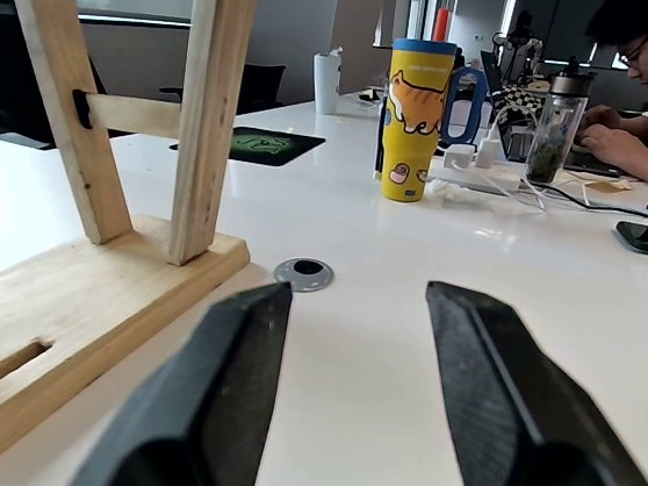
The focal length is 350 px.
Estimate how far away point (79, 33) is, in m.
0.244
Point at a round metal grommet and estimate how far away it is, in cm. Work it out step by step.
Pixel: (309, 274)
Endpoints: (273, 275), (333, 275)
Apparent size = 333 − 273 = 60 px
True size ≈ 5.8 cm
Distance from the camera = focal length × true size / apparent size = 350 × 5.8 / 60 = 33.8 cm
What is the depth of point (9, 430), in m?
0.180
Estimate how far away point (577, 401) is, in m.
0.058
